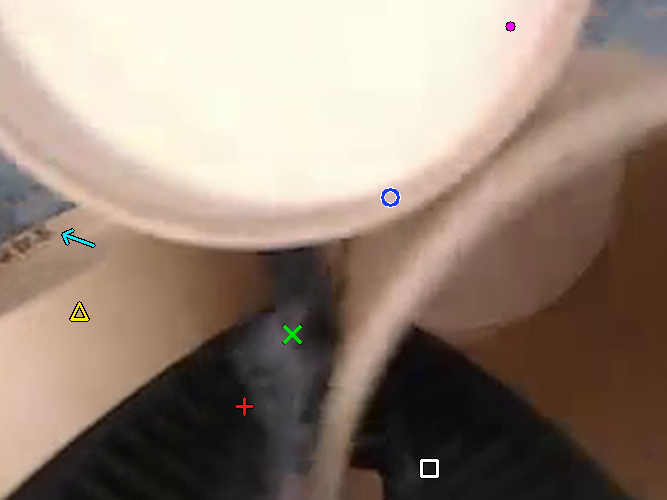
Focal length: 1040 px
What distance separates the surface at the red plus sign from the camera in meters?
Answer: 0.115 m
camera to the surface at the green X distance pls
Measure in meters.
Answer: 0.124 m
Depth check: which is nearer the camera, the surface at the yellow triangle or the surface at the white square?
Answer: the surface at the white square
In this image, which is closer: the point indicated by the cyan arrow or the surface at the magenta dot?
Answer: the surface at the magenta dot
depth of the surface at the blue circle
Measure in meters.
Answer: 0.100 m
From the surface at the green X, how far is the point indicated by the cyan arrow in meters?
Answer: 0.045 m
